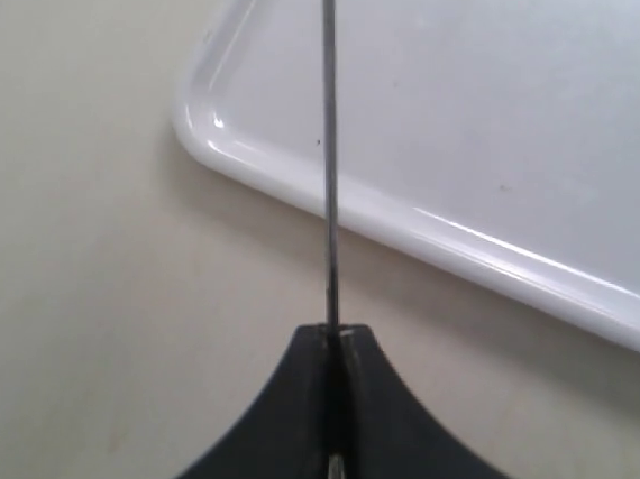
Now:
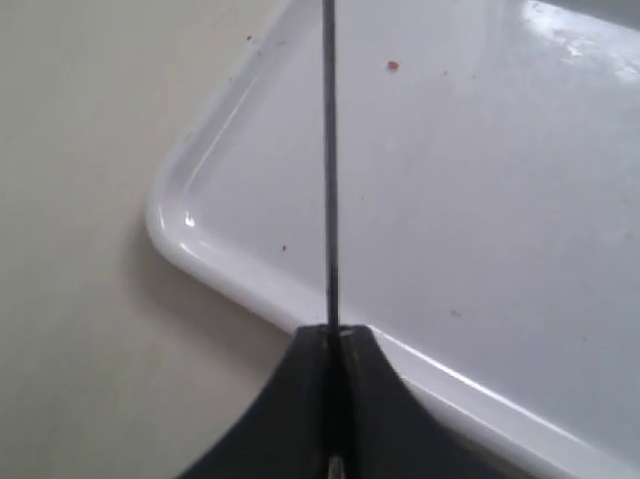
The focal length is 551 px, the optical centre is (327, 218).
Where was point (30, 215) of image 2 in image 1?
[57, 134]
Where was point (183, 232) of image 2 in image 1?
[213, 134]
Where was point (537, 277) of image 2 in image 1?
[588, 141]
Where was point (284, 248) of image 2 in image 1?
[318, 140]
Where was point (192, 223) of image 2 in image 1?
[221, 124]
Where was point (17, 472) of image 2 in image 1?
[77, 378]
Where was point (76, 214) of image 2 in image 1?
[103, 128]
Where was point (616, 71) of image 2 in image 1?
out of view
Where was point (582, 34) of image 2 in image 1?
out of view
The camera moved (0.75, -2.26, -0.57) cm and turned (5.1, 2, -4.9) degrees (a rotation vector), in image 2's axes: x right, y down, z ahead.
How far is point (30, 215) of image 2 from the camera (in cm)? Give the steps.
Same point in image 1: (57, 134)
Lens distortion: small
With the camera's turn undone = (57, 134) rotated by (-5.1, -2, 4.9) degrees = (42, 159)
Shift in y = 159 − 215 = -56 px
Pixels from centre = 159 − 218 = -59 px
Depth = (focal length × move down − pixels from centre × move ahead) ÷ shift = (551 × (-2.26) − (-59) × (-0.57)) ÷ (-56) = (-1245.26 − 33.63) ÷ (-56) = -1278.89 ÷ (-56) = 22.8 cm
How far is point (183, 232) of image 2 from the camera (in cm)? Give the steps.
Same point in image 1: (213, 134)
Lens distortion: small
With the camera's turn undone = (213, 134) rotated by (-5.1, -2, 4.9) degrees = (200, 173)
Shift in y = 173 − 232 = -59 px
Pixels from centre = 173 − 218 = -45 px
Depth = (focal length × move down − pixels from centre × move ahead) ÷ shift = (551 × (-2.26) − (-45) × (-0.57)) ÷ (-59) = (-1245.26 − 25.65) ÷ (-59) = -1270.91 ÷ (-59) = 21.5 cm
